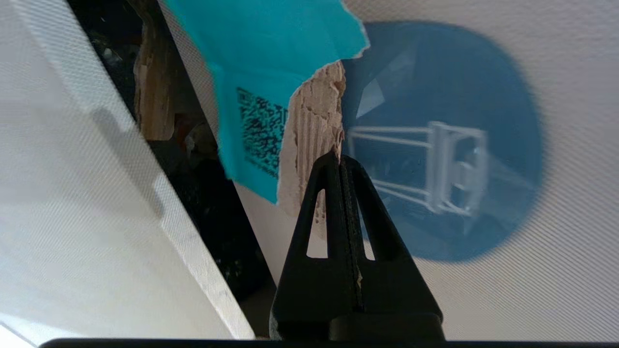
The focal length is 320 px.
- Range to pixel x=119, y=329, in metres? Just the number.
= 0.252
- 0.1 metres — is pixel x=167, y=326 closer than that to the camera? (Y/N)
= N
